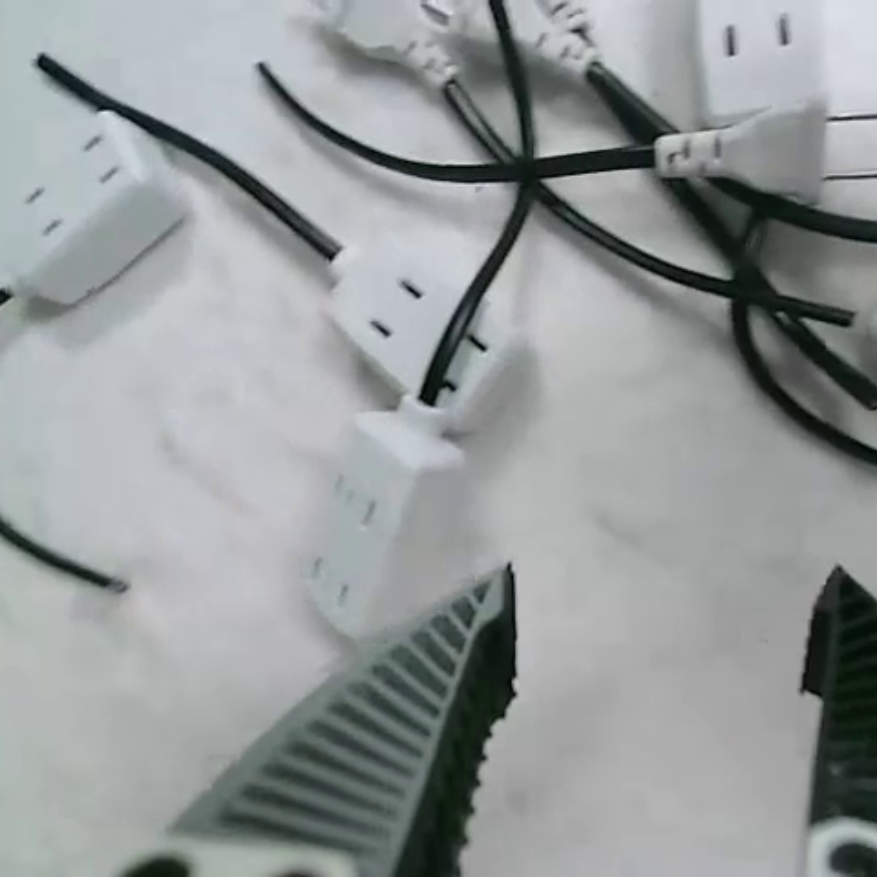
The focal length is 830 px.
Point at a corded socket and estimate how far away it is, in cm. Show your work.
Position in the image: (399, 549)
Edges: (330, 503), (478, 544)
Size in the image = sqrt((478 - 330)^2 + (544 - 503)^2) = 154 px
Physical size ≈ 3.6 cm
Depth = focal length * physical size / size in the image = 830 * 3.6 / 154 = 19.4 cm
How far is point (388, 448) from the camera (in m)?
0.187
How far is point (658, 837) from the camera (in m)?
0.189
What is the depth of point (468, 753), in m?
0.104
